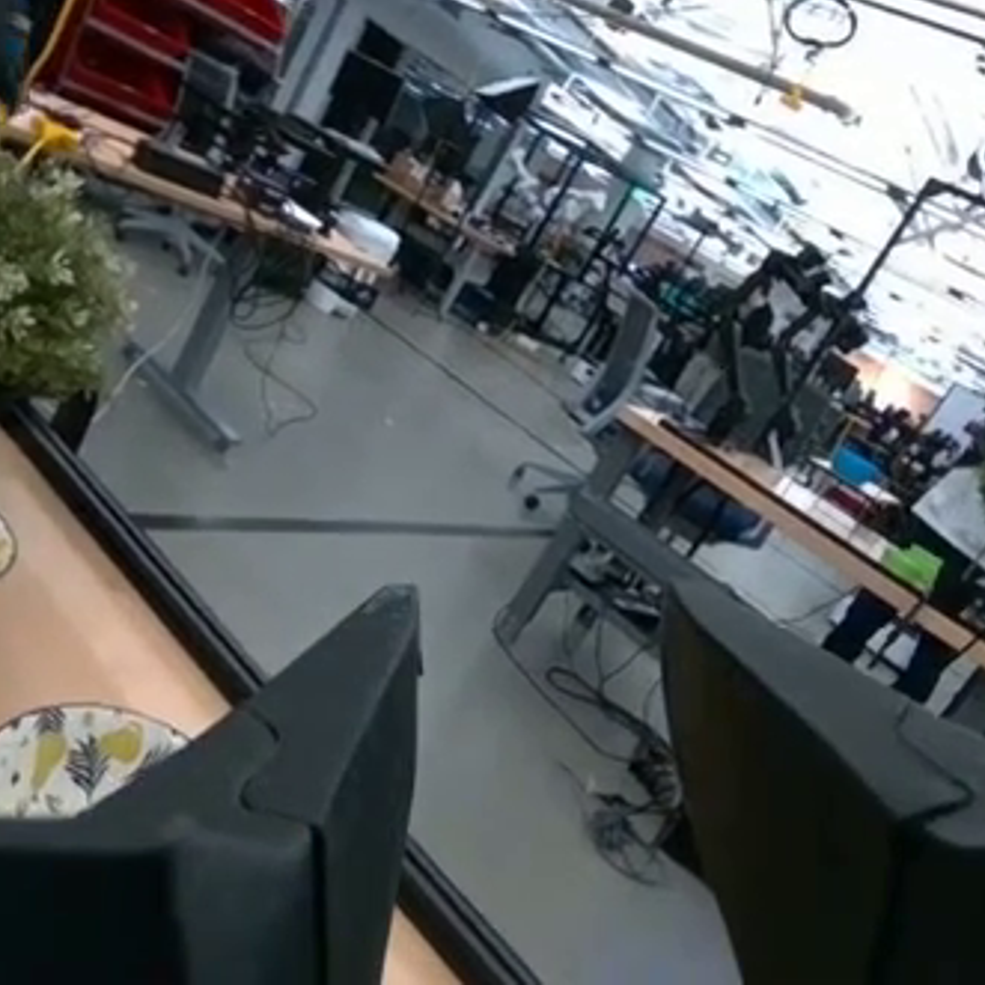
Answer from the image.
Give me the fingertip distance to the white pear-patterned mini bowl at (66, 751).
Approx. 14.9 in.

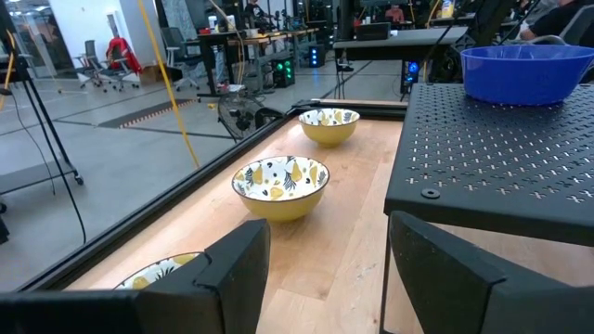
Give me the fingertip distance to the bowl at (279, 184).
Approx. 12.9 in.

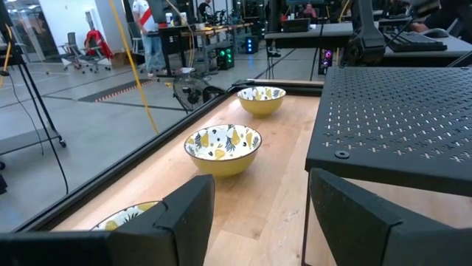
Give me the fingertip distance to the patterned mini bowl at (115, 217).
Approx. 8.5 in.

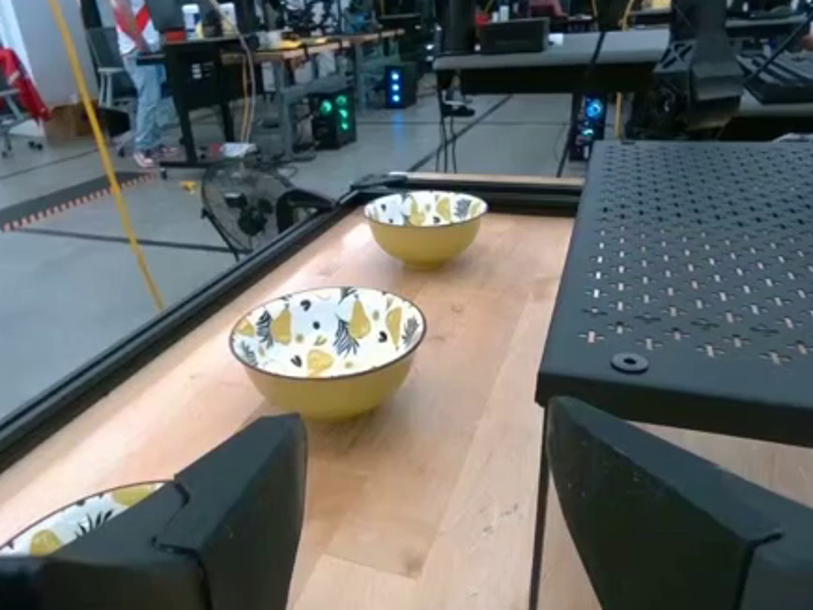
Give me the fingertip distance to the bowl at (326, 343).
Approx. 12.9 in.

